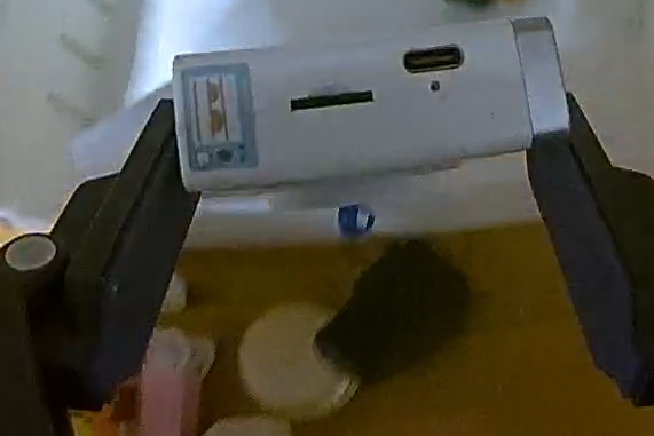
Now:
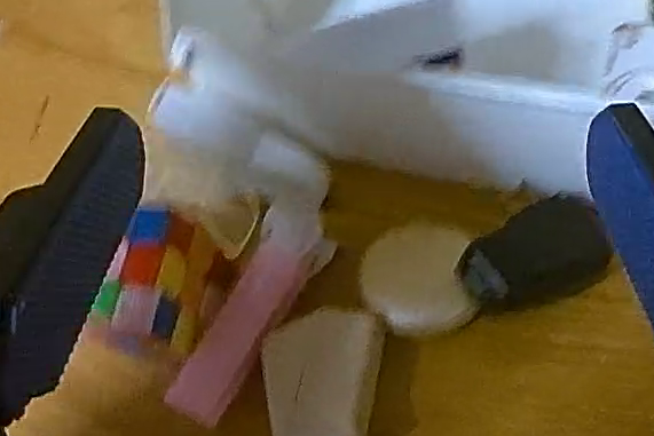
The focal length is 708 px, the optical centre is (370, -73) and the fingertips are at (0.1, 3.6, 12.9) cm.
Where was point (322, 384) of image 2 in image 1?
out of view
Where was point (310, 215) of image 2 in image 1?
[173, 327]
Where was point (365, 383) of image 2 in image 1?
out of view
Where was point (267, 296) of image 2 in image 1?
[169, 420]
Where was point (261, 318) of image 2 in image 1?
out of view
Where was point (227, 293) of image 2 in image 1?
[137, 425]
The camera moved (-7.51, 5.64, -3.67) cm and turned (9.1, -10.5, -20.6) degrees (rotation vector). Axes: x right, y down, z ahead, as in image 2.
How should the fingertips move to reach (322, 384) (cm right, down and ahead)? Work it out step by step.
Same point in image 1: out of view, so can't triangulate
Depth by eye ≈ 21.9 cm
Right of the camera ≈ -1.8 cm
Down from the camera ≈ 16.7 cm
From the fingertips = (right, down, depth) − fingertips = (-1.8, 16.7, 21.9) − (0.1, 3.6, 12.9) = (-1.9, 13.1, 9.0) cm
Between the fingers? no
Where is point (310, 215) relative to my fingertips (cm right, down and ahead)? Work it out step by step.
Same point in image 1: (173, 327)
Lens distortion: too large to triangulate
Depth by eye ≈ 27.8 cm
Right of the camera ≈ -2.5 cm
Down from the camera ≈ 12.1 cm
From the fingertips = (right, down, depth) − fingertips = (-2.5, 12.1, 27.8) − (0.1, 3.6, 12.9) = (-2.6, 8.5, 14.9) cm
Between the fingers? no
